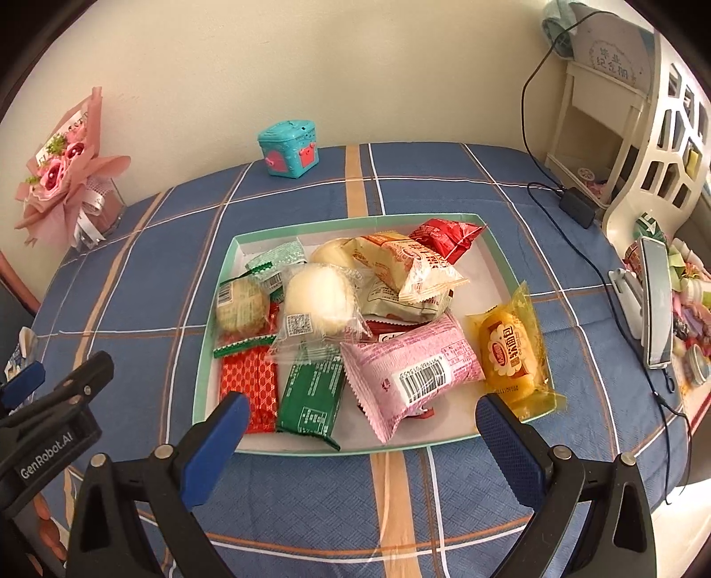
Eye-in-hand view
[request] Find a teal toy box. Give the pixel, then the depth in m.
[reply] column 288, row 149, 0.36 m
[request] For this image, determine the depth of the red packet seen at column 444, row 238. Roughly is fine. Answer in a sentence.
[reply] Judging by eye, the red packet seen at column 444, row 238 is 0.23 m from the camera.
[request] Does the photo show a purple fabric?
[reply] No
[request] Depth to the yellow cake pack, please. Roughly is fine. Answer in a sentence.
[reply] Looking through the camera, the yellow cake pack is about 0.18 m away.
